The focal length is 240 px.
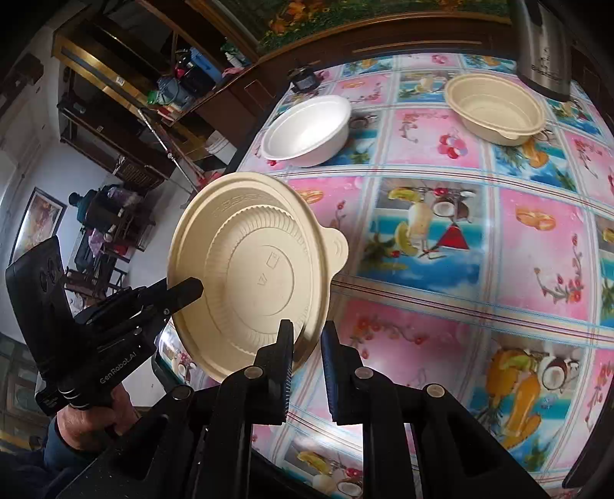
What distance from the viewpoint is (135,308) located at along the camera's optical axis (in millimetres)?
168

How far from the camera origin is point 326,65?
0.472m

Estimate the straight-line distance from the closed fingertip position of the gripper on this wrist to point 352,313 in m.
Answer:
0.110

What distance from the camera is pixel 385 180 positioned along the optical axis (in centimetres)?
26.0

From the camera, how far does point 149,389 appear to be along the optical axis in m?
1.603

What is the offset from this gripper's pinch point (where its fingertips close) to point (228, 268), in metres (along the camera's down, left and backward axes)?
(-0.033, 0.065, -0.066)

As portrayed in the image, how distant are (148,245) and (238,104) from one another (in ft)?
7.280

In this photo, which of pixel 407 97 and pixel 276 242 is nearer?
pixel 276 242

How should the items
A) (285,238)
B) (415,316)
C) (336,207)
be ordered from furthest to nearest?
(336,207), (415,316), (285,238)

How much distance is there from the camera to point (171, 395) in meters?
0.064

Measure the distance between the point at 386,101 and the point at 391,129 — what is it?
0.279 ft

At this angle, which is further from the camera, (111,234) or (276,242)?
(111,234)

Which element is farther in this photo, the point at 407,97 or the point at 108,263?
the point at 108,263

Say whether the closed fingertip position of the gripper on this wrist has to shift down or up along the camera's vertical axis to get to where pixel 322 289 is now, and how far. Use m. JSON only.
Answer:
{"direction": "up", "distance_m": 0.024}

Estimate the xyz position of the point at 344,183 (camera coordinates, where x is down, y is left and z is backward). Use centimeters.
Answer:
(-10.6, -5.3, -29.2)

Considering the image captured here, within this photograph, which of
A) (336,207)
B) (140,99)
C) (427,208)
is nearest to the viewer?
(427,208)

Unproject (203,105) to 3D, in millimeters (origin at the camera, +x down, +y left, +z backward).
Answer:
(-1102, 693, -1245)

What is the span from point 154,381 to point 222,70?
8.207ft

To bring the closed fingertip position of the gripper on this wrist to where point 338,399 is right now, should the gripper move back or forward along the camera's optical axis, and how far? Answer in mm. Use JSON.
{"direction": "back", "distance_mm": 59}

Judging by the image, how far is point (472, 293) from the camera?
17.2 cm

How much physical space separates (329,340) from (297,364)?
0.097 feet

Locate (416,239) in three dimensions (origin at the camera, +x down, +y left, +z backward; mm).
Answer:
(-26, -115, -219)

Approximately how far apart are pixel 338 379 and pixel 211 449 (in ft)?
0.166

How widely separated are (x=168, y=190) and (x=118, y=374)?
138.12 inches

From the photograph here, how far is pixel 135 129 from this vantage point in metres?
3.193

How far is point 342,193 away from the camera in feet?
0.943

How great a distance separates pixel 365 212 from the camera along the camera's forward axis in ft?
0.855
